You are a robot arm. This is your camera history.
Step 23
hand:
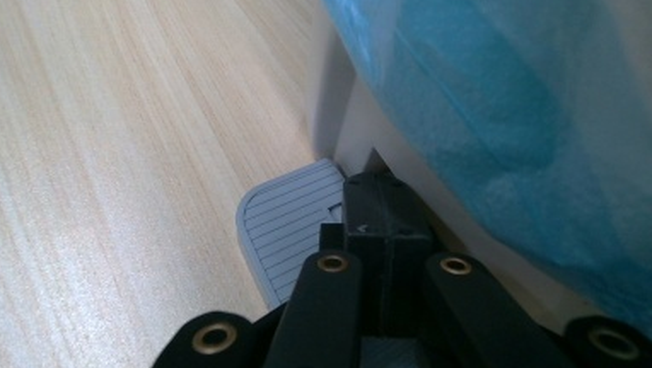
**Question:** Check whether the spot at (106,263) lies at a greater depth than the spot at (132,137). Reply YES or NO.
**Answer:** NO

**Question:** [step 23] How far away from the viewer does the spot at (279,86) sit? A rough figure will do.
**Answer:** 15 cm

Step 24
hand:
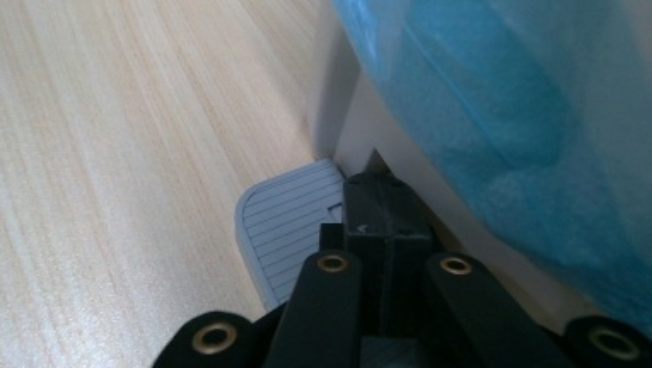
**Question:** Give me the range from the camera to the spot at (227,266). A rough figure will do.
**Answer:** 11 cm

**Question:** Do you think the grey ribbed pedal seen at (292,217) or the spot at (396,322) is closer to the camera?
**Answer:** the spot at (396,322)

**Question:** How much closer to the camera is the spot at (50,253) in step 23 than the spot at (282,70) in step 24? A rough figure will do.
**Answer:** 5 cm

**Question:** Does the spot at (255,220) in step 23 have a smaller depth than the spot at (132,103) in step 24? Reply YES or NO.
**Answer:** YES

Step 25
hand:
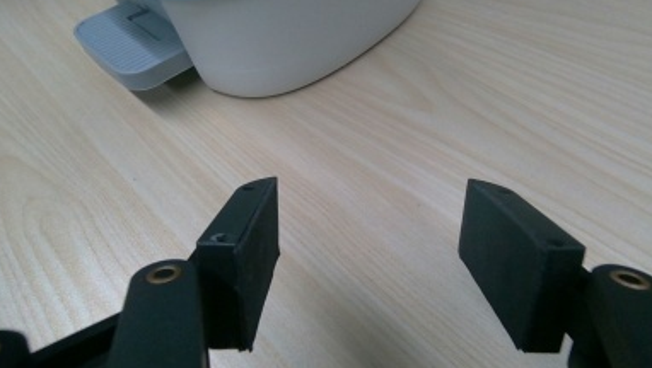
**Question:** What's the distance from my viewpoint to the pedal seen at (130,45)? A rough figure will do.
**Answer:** 18 cm

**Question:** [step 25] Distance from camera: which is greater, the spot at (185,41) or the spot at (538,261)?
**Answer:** the spot at (185,41)

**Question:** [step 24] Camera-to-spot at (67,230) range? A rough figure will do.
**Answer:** 11 cm

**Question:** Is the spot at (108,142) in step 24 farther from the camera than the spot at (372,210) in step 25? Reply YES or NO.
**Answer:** NO

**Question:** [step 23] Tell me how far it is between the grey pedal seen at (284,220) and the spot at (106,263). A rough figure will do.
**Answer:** 5 cm

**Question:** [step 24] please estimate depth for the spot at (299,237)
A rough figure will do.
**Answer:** 11 cm

